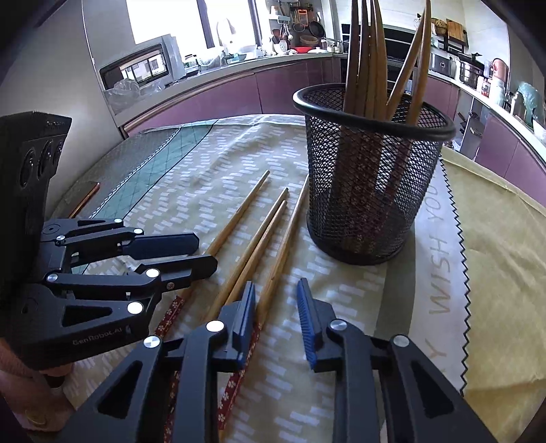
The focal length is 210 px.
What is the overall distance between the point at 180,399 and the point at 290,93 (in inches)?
60.77

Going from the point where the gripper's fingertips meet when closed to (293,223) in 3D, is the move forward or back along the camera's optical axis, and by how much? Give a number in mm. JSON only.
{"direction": "forward", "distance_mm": 30}

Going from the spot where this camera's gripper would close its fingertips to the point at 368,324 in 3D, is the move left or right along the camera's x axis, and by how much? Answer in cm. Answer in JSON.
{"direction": "right", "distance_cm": 5.4}

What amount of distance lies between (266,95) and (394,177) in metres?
1.19

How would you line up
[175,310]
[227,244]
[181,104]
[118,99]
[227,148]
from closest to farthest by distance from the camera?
[175,310], [227,244], [227,148], [118,99], [181,104]

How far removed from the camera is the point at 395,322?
102 mm

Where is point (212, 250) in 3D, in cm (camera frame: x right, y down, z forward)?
(-4.6, 1.1, 15.2)

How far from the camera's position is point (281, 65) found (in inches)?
38.80

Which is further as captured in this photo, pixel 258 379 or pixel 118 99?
pixel 118 99

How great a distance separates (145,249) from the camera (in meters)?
0.13

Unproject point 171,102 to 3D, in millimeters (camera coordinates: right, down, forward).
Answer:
(-356, -463, 553)

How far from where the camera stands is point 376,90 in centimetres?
9.5

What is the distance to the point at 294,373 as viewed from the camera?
3.77 inches

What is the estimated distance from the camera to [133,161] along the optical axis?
308 millimetres

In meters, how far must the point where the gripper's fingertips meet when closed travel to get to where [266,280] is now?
0.01

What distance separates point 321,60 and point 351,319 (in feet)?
7.14

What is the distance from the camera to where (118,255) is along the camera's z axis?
11.9 centimetres

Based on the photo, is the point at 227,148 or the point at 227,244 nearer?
the point at 227,244

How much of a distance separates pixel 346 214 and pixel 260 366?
0.10 meters

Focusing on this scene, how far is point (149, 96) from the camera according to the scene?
0.47 metres

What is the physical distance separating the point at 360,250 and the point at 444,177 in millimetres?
166

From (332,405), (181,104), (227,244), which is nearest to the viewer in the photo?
(332,405)

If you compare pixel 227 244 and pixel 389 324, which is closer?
pixel 389 324

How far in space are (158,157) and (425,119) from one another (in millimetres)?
352

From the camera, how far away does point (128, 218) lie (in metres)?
0.20

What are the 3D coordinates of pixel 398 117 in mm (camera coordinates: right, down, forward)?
(81, -77, 102)

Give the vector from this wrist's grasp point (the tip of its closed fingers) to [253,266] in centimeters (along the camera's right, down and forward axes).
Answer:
(-1.5, -1.6, 1.1)
